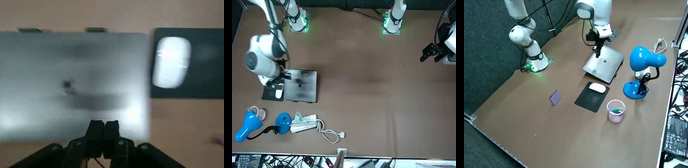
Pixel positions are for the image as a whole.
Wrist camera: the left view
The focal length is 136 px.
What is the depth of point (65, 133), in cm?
27.2
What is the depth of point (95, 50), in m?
0.260
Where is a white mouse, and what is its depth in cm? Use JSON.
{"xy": [171, 62], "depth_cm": 29.5}
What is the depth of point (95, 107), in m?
0.265
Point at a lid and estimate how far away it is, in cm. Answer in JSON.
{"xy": [70, 84], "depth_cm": 26.3}
